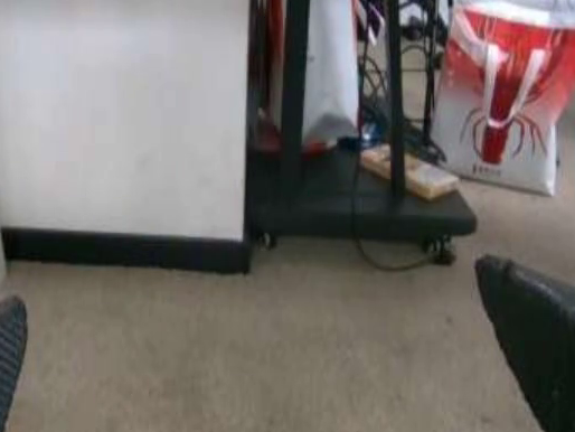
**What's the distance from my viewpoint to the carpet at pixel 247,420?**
692mm, roughly.

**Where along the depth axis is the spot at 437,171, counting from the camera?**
1132mm.

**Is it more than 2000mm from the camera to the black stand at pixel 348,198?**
no

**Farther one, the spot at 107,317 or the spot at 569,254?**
The spot at 569,254, by depth.

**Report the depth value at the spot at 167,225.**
Roughly 932mm.

